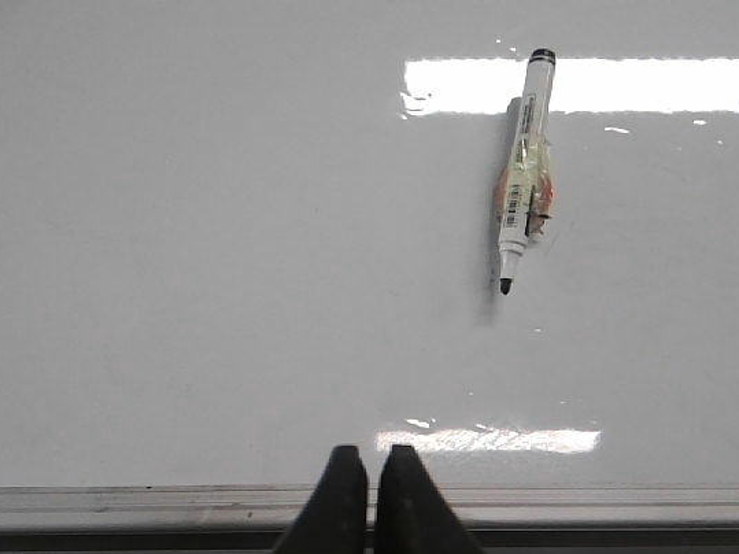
- TCP delta to the marker at (525,181) (cm): right by 8.1; up by 0.8; forward by 24.8
